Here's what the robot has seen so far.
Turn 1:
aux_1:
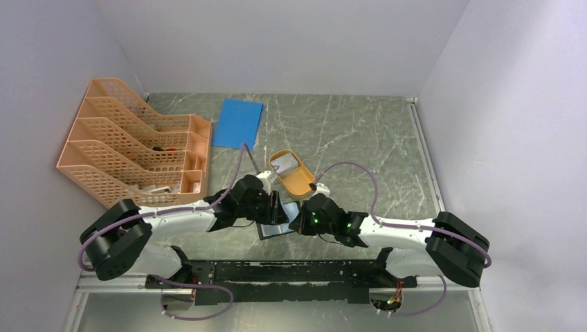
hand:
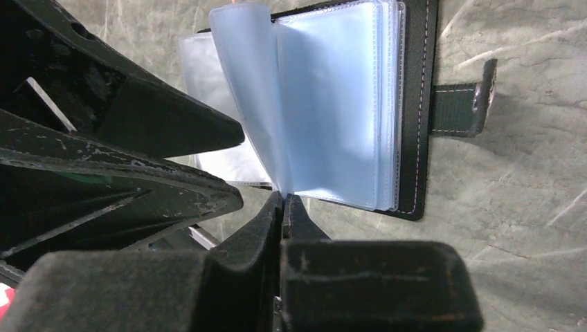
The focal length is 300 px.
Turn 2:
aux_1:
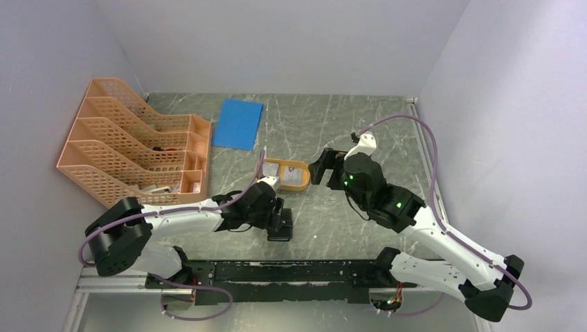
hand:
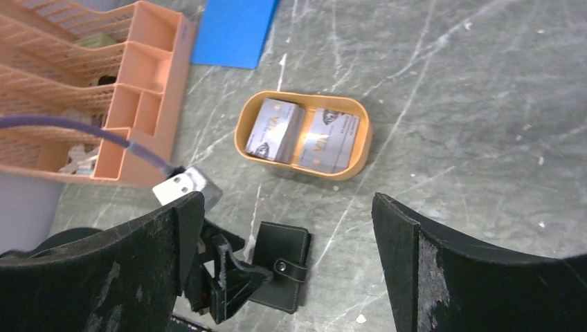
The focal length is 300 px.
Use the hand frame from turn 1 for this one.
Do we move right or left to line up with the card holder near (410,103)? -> right
